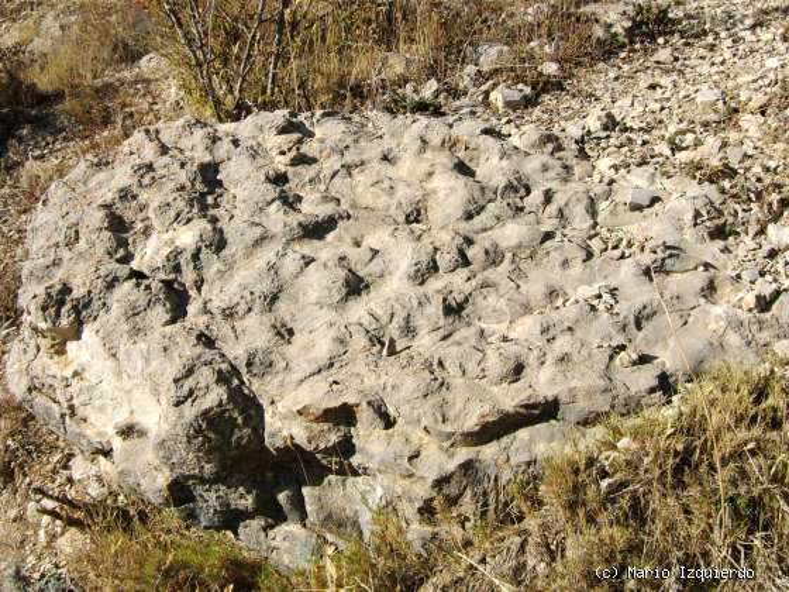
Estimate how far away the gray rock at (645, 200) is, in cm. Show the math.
Edges: (627, 199), (659, 199)
Physical span ≈ 16.2 cm
Span in pixels = 659 − 627 = 32 px
Focal length ≈ 760 px
Depth = focal length × physical span / span in pixels = 760 × 16.2 / 32 = 384.8 cm
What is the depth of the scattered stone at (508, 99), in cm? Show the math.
Edges: (488, 97), (532, 97)
Physical span ≈ 30.4 cm
Span in pixels = 532 − 488 = 44 px
Depth = focal length × physical span / span in pixels = 760 × 30.4 / 44 = 525.1 cm
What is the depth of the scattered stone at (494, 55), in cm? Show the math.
Edges: (475, 55), (509, 55)
Physical span ≈ 25.9 cm
Span in pixels = 509 − 475 = 34 px
Depth = focal length × physical span / span in pixels = 760 × 25.9 / 34 = 578.9 cm
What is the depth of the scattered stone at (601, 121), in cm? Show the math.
Edges: (585, 121), (617, 121)
Physical span ≈ 20.1 cm
Span in pixels = 617 − 585 = 32 px
Depth = focal length × physical span / span in pixels = 760 × 20.1 / 32 = 477.4 cm
